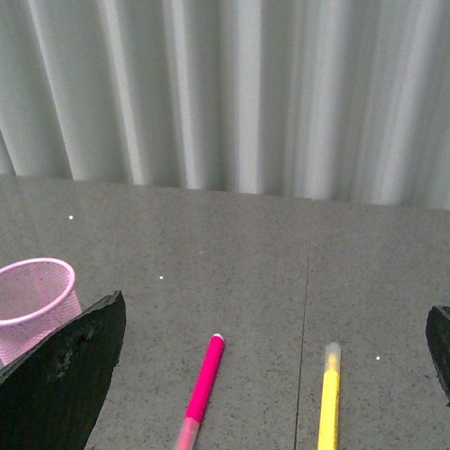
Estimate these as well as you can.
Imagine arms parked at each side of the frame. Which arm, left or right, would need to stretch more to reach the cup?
right

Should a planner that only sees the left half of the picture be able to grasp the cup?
yes

